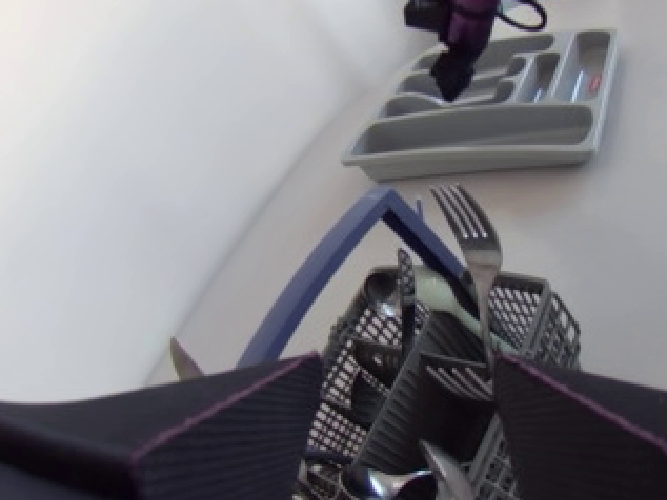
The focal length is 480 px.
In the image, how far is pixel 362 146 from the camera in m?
0.689

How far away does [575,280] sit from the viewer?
0.383 meters

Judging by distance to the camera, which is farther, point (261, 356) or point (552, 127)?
point (552, 127)

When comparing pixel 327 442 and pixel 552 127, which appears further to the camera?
pixel 552 127

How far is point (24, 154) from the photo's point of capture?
60.1cm

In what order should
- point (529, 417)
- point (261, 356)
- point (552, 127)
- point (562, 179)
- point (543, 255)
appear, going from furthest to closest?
point (552, 127) > point (562, 179) > point (543, 255) > point (261, 356) > point (529, 417)

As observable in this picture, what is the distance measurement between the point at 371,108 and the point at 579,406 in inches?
35.02

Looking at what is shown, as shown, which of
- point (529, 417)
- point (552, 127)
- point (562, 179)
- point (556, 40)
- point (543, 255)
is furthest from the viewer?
point (556, 40)

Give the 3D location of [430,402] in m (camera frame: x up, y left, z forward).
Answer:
(-0.099, -0.061, 0.294)

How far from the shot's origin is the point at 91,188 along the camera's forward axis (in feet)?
2.228

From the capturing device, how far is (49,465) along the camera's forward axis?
4.4 cm

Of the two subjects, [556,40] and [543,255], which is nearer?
[543,255]

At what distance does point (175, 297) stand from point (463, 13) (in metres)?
0.618

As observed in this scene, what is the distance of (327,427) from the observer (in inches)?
13.09

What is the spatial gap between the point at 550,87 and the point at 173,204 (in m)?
0.606

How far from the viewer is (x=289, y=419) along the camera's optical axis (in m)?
0.090

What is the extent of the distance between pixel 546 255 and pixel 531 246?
0.070 ft

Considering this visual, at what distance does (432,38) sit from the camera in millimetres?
1222

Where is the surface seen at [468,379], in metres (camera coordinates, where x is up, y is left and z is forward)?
(-0.081, -0.082, 0.280)

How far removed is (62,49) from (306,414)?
76.2cm

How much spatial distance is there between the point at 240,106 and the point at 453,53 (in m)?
0.465

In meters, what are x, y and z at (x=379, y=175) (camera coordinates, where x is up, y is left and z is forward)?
(0.106, -0.065, 0.668)

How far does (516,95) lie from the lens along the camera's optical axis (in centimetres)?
54.8
